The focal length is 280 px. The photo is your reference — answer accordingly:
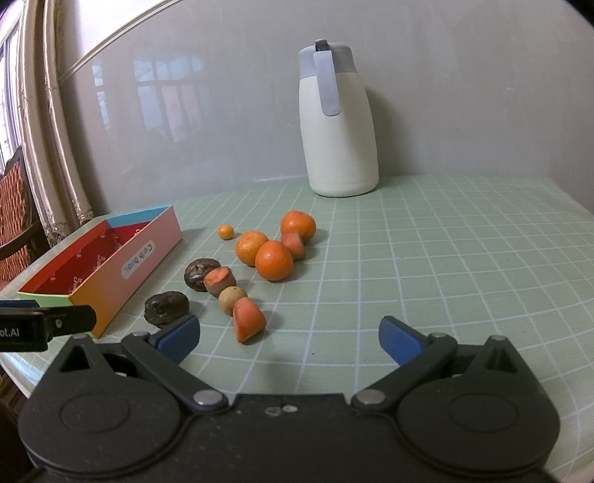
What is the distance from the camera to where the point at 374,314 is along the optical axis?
21.4 centimetres

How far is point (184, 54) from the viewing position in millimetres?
494

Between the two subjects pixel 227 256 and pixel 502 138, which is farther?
pixel 502 138

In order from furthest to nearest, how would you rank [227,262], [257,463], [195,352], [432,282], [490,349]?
[227,262] → [432,282] → [195,352] → [490,349] → [257,463]

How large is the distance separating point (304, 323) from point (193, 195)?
56.6 centimetres

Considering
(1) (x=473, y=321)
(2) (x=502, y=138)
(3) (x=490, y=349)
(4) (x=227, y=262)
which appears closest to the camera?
(3) (x=490, y=349)

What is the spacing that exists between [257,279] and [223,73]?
0.497m

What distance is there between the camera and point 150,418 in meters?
0.045

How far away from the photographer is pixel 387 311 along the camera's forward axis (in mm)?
214

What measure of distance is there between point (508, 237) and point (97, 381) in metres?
0.381

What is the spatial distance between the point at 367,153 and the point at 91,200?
902 mm

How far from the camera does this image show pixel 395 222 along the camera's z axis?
1.149 feet

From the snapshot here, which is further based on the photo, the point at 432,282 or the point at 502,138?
the point at 502,138

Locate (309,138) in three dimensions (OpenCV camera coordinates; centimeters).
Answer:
(2.6, -19.5, 43.6)

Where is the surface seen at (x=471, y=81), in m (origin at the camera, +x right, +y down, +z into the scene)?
(0.364, -0.352, 0.393)

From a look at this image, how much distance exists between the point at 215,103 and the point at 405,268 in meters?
0.543

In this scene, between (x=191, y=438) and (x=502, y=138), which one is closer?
(x=191, y=438)

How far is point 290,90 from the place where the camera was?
19.75 inches

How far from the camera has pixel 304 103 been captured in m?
0.411

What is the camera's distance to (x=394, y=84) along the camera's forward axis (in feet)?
1.465

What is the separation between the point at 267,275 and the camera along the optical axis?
0.269m

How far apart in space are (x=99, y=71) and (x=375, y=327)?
3.118 ft

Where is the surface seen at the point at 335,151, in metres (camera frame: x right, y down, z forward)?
(0.068, -0.165, 0.421)
